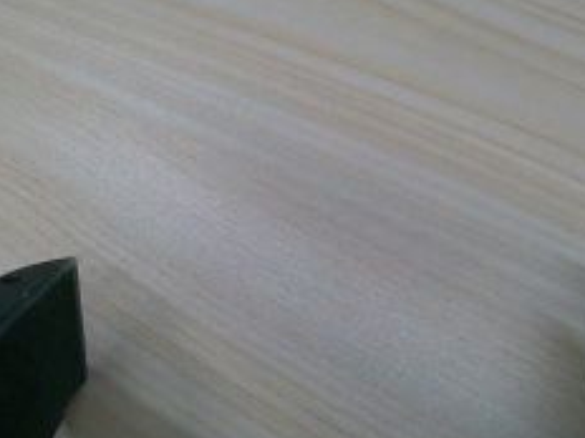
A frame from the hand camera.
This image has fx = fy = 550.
The range from the camera to the spot at (578,338) is 101 millimetres.
From the lens, the spot at (273,1) is about 145 millimetres away.
The front-to-back separation from the spot at (152,343) back to the spot at (139,122) is 25 millimetres.
Comparing the spot at (316,86) and the spot at (41,338), the more distant object is the spot at (316,86).
